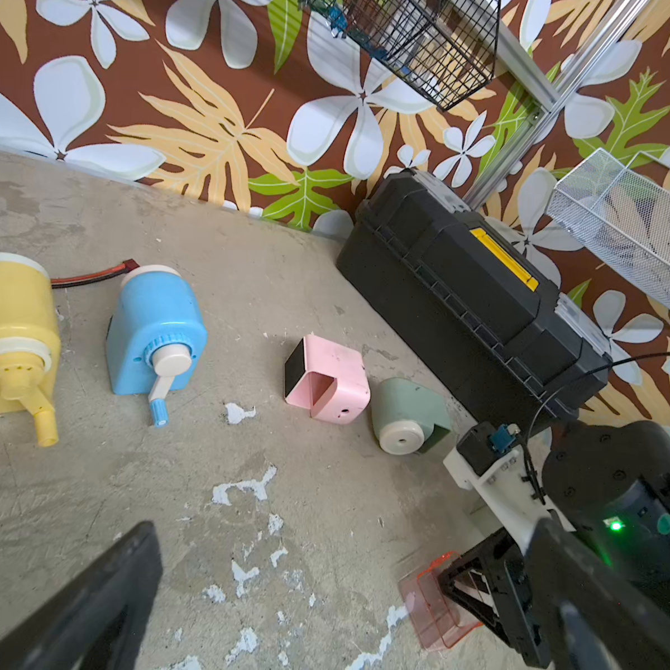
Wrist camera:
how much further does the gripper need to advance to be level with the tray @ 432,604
13.4 cm
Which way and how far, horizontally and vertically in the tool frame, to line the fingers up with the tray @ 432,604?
7.5 cm right, then 27.2 cm down
